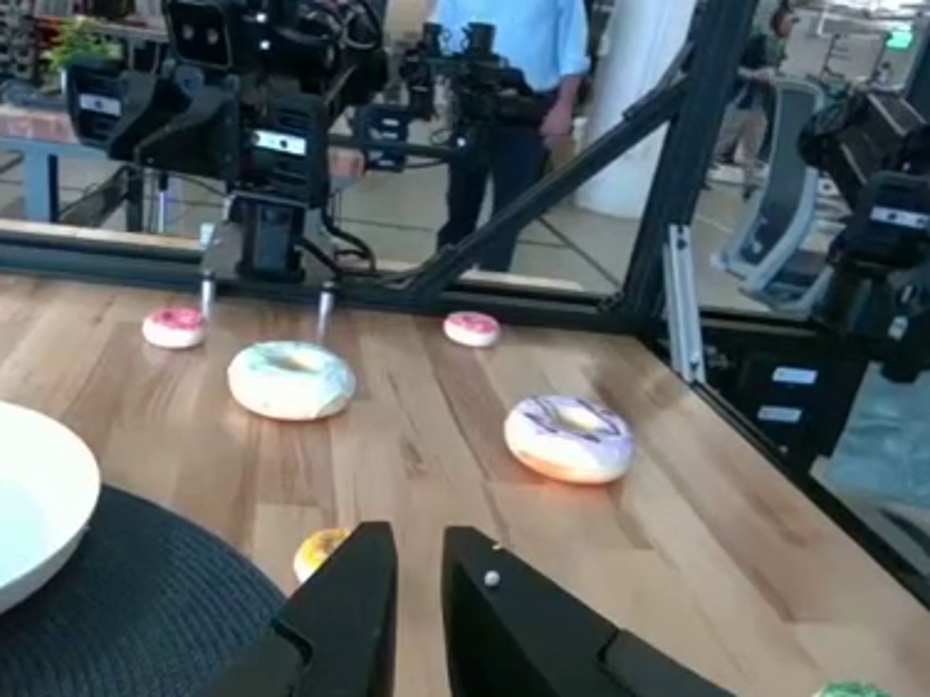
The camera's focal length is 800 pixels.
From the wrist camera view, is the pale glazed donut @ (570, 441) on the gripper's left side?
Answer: No.
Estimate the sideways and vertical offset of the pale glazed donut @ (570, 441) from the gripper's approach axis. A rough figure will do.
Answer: You'd move 12 centimetres right and 12 centimetres down.
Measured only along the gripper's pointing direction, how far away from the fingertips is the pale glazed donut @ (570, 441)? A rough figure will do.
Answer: Looks like 36 centimetres.
